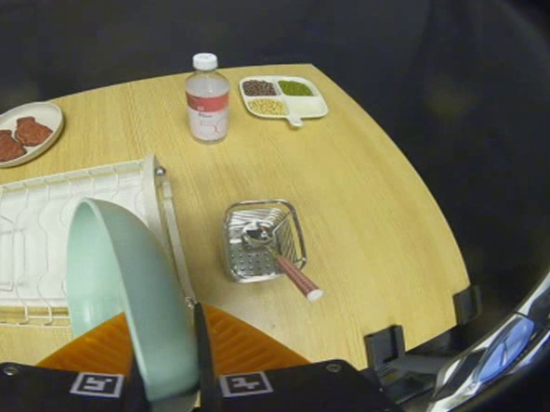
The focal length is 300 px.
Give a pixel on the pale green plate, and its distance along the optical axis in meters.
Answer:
(128, 294), 0.093 meters

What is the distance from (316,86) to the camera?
0.632m

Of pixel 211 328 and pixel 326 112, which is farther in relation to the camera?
pixel 326 112

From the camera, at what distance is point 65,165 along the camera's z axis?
417 millimetres

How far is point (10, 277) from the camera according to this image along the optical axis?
1.003ft

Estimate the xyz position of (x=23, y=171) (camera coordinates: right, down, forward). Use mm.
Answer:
(-426, -73, 392)

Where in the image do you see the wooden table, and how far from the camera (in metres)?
(378, 220), 0.496 metres

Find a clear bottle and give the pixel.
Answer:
(207, 99)

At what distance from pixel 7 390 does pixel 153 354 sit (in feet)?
0.165

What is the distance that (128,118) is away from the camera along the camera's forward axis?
492mm

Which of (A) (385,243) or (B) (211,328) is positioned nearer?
(B) (211,328)

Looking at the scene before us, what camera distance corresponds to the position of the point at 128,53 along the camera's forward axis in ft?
1.707

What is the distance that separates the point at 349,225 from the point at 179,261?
0.882 feet

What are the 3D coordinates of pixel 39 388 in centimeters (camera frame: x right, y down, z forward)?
(-5.7, 6.0, 5.0)

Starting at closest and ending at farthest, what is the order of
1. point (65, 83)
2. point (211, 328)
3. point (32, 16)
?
point (211, 328) → point (32, 16) → point (65, 83)

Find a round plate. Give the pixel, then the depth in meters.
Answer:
(19, 134), 0.407 meters

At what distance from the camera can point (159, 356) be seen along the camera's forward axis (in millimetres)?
85

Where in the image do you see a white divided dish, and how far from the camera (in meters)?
(283, 99), 0.562 meters

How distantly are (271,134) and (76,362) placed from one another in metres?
0.509

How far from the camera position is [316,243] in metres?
0.453

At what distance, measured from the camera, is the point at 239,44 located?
23.76 inches

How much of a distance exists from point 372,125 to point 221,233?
0.418 metres

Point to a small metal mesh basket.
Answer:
(265, 241)
